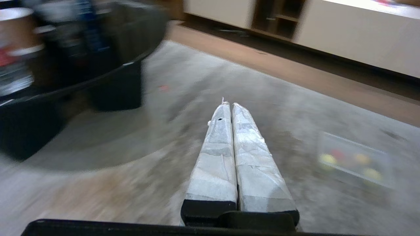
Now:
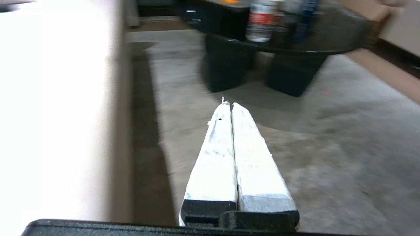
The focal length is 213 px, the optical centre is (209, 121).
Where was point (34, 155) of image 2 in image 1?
out of view
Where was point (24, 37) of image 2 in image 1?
out of view
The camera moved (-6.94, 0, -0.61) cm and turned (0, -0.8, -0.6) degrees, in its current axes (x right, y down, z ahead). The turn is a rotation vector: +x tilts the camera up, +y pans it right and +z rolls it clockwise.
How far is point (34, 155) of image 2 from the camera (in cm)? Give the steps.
Same point in image 1: out of view, so can't triangulate
Depth ≈ 34.8 cm
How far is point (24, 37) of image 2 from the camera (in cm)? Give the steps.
Same point in image 1: out of view, so can't triangulate
Depth ≈ 64.5 cm
